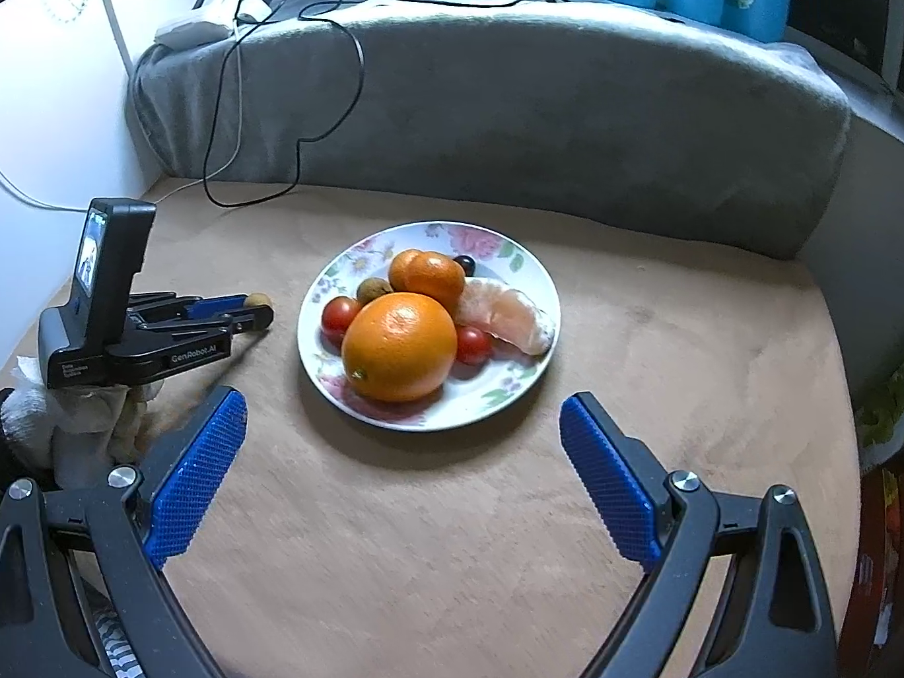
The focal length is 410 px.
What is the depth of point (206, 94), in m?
0.413
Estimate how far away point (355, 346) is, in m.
0.220
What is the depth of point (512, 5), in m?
0.271
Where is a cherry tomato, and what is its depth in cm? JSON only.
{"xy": [339, 312], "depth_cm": 26.8}
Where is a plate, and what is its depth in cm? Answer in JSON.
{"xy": [471, 393], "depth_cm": 23.7}
